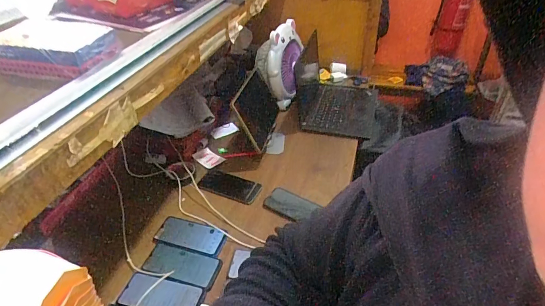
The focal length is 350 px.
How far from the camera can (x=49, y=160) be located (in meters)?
0.438

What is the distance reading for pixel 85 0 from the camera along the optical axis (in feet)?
2.757

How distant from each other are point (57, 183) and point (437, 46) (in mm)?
1843

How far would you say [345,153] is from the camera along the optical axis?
102.6 cm

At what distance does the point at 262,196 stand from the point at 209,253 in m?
0.208

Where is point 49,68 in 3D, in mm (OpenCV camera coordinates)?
(-359, -136, 569)

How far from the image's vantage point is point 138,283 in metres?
0.714

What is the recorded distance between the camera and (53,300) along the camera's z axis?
0.922 feet

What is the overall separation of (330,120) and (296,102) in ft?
0.550

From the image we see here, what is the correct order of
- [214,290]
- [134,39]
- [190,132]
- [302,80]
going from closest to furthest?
[214,290] < [134,39] < [190,132] < [302,80]

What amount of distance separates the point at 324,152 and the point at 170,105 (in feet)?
1.452

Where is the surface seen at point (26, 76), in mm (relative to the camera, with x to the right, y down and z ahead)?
(-405, -126, 584)

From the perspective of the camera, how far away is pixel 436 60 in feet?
5.802

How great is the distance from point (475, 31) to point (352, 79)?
0.949m

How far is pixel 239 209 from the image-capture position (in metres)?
0.885

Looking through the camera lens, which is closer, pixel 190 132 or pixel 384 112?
pixel 190 132

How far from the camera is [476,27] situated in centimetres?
183.6

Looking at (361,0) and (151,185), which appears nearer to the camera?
(151,185)

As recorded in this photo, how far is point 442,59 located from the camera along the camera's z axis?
1782mm

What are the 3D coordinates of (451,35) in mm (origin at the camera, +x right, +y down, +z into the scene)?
(916, -605, 1819)

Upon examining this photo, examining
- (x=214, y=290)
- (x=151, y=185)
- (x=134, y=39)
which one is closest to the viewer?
(x=214, y=290)

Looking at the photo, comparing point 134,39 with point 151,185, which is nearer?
point 134,39

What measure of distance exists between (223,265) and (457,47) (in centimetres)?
167.9
